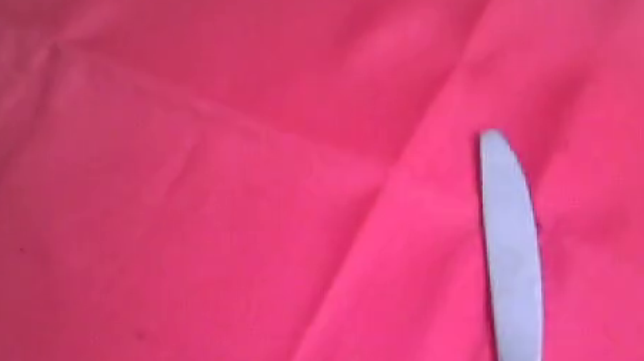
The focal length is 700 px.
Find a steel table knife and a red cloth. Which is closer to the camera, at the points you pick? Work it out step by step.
Steel table knife: at (511, 283), depth ≈ 23.9 cm
Red cloth: at (159, 169), depth ≈ 27.3 cm
Depths: 23.9 < 27.3
Closer to the camera: steel table knife
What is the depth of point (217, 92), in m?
0.283
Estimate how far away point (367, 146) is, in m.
0.269
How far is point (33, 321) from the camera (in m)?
0.259
